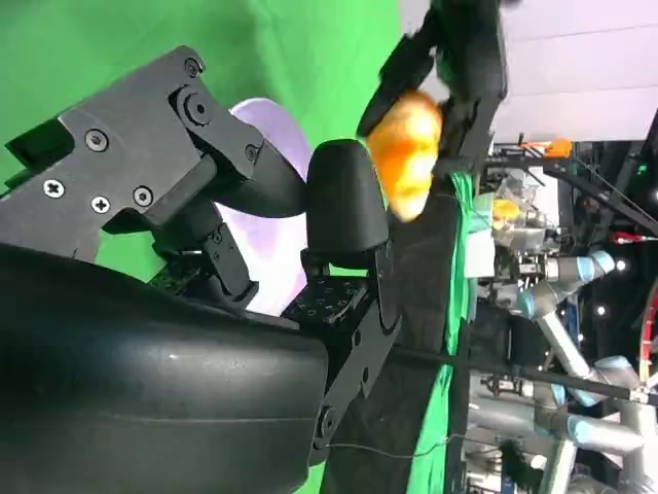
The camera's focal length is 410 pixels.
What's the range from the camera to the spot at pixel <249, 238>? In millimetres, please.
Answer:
around 325 millimetres
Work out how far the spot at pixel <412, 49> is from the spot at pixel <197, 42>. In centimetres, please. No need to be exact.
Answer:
around 15 centimetres
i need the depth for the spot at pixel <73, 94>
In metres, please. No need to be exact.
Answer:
around 0.21 metres
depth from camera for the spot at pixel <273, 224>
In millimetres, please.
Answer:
around 343 millimetres
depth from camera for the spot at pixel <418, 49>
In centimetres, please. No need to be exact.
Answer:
around 25 centimetres
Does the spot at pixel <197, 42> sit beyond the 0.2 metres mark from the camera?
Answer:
yes
